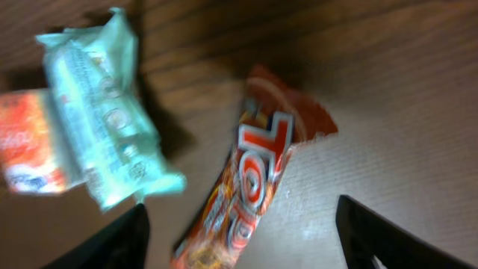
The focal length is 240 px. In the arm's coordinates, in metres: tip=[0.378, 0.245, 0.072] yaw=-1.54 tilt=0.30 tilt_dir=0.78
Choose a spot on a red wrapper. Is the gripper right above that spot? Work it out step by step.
Red wrapper: pixel (284, 120)
Going straight down, the gripper lands at: (250, 186)
Offset right in the picture ≈ 0.017 m
Offset up in the picture ≈ 0.037 m
Picture right, in the arm's axes = (cos(yaw), sin(yaw)) = (cos(-1.54), sin(-1.54)) = (0.031, -1.000)
Picture up, in the arm's axes = (-sin(yaw), cos(yaw)) = (1.000, 0.031)
Move = offset right · picture right + offset up · picture up = 0.017 · (0.031, -1.000) + 0.037 · (1.000, 0.031) = (0.038, -0.016) m
Target = tip + move = (0.378, 0.245) + (0.038, -0.016) = (0.416, 0.229) m
Length of the move = √(0.038² + (-0.016)²) = 0.041 m
Lined up (within 0.02 m)? 0.041 ≥ 0.02, so no
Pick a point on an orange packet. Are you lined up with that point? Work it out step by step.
Orange packet: pixel (35, 157)
Going straight down, the gripper lands at: (250, 186)
Offset right in the picture ≈ -0.151 m
Offset up in the picture ≈ 0.002 m
Picture right, in the arm's axes = (cos(yaw), sin(yaw)) = (cos(-1.54), sin(-1.54)) = (0.031, -1.000)
Picture up, in the arm's axes = (-sin(yaw), cos(yaw)) = (1.000, 0.031)
Move = offset right · picture right + offset up · picture up = -0.151 · (0.031, -1.000) + 0.002 · (1.000, 0.031) = (-0.003, 0.151) m
Target = tip + move = (0.378, 0.245) + (-0.003, 0.151) = (0.375, 0.396) m
Length of the move = √((-0.003)² + 0.151²) = 0.151 m
Lined up (within 0.02 m)? 0.151 ≥ 0.02, so no
